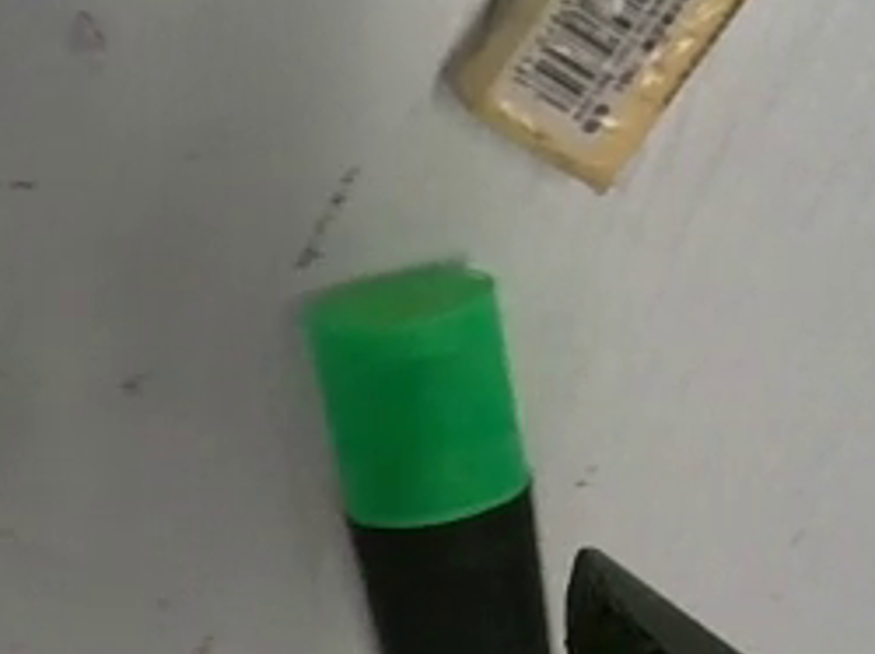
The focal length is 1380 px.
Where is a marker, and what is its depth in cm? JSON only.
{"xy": [407, 347], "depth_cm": 18.2}
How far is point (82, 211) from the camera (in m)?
0.187
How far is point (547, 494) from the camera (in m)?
0.212
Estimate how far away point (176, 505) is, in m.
0.210
